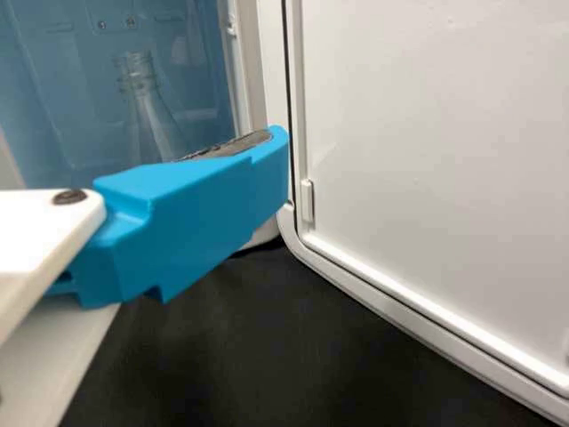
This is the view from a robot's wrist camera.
Give me the depth of the surface at x=459, y=177. A rough figure will do.
200 mm
From the camera, how far is the surface at x=153, y=409? A rough figure will do.
242 mm
Are the camera and the surface at x=268, y=283 separated by more than 100 mm? Write 1 for yes and 0 for no.
1
Now determine: the surface at x=346, y=184 or the surface at x=420, y=162, which is farther from the camera?
the surface at x=346, y=184
Tell me how far into the scene the surface at x=465, y=261 sits, measured from the camera. A rough figure will do.
215 mm
Checking: how far is the surface at x=462, y=293 from my camera right now? A rough figure will do.
224 mm
